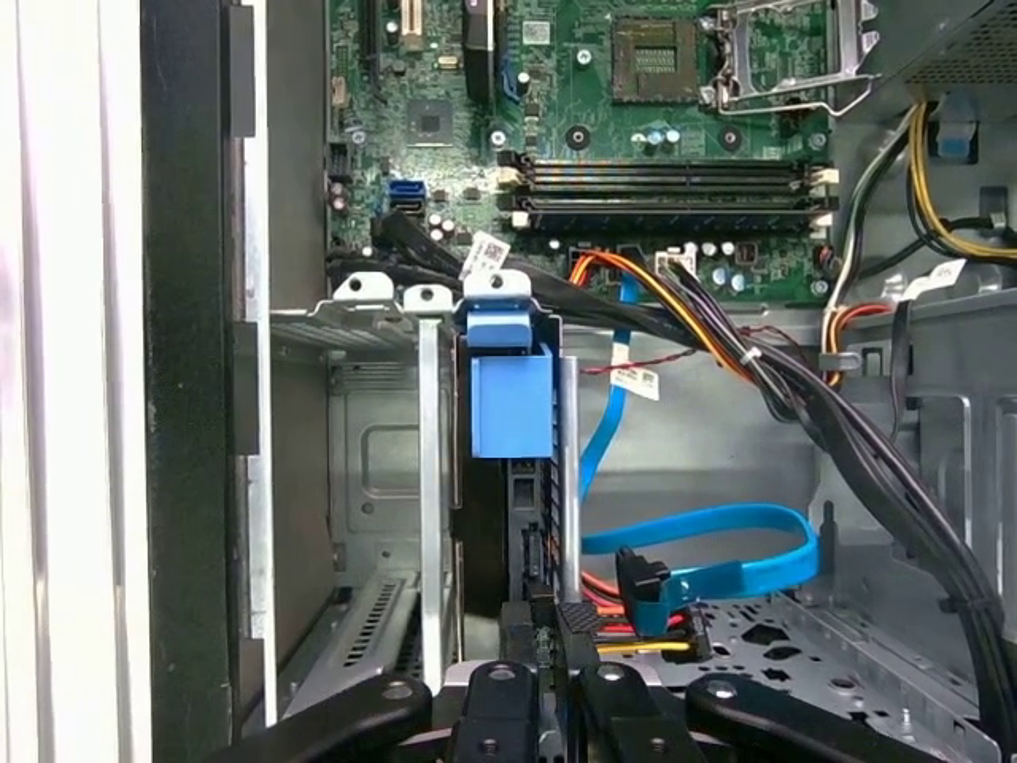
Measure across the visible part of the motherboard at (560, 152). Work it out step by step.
Real size ≈ 24.1 cm
Edge pixels: (328, 152), (827, 152)
Size in the image = 827 - 328 = 499 px
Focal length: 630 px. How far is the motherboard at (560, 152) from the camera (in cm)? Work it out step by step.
Distance from the camera = focal length · real size / size in the image = 630 · 24.1 / 499 = 30.4 cm
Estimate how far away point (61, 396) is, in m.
0.315
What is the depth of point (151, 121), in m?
0.142
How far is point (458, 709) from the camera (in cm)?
10.9
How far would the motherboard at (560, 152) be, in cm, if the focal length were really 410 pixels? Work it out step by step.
Distance from the camera = focal length · real size / size in the image = 410 · 24.1 / 499 = 19.8 cm
